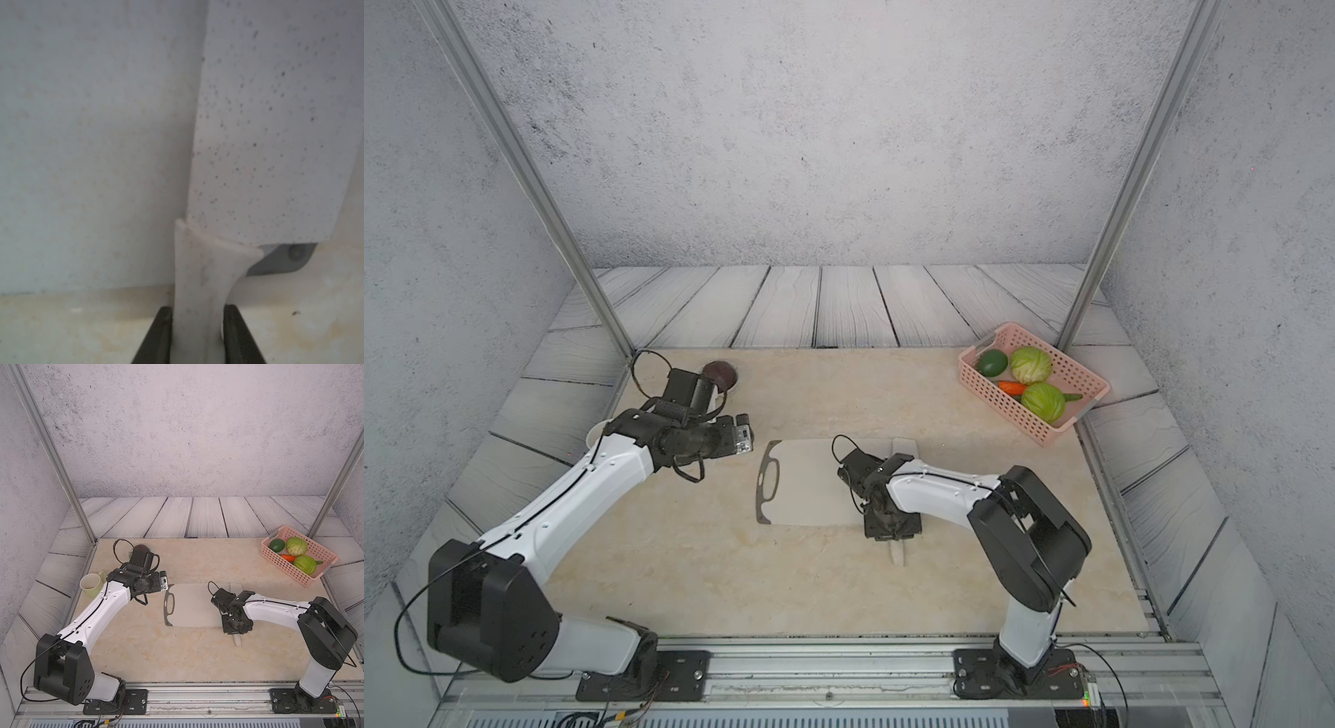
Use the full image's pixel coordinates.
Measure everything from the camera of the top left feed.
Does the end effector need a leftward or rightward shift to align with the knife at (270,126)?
Right
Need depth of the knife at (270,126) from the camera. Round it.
7 cm
